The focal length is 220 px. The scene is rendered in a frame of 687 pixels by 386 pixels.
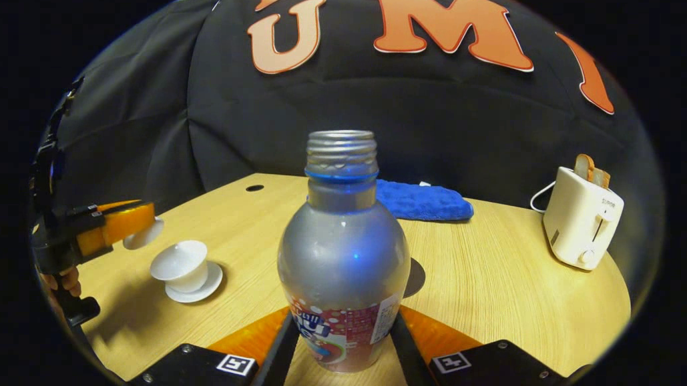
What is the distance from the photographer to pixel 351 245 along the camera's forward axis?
75 millimetres

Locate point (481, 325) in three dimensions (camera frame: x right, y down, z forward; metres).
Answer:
(0.139, 0.142, 0.141)

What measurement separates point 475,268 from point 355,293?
0.782ft

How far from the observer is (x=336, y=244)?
0.075 meters

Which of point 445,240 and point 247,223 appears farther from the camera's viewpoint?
point 247,223

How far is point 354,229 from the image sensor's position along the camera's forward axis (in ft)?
0.255

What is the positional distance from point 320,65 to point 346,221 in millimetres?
541

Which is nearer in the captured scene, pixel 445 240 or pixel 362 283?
pixel 362 283

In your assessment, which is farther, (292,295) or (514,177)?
(514,177)

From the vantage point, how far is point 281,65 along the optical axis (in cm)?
50.2

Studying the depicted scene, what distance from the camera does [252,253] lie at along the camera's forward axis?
28.9cm

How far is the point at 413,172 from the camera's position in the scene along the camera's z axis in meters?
0.493

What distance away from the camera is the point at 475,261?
24.1cm

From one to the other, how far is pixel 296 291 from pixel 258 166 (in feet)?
2.410

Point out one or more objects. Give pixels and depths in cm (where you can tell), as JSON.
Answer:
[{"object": "table", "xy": [513, 291], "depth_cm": 17.2}, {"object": "water bottle", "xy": [343, 264]}]

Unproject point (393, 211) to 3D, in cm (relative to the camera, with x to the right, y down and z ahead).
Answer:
(9.2, 3.8, 38.7)

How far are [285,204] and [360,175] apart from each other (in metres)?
0.416

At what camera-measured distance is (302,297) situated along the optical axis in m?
0.077
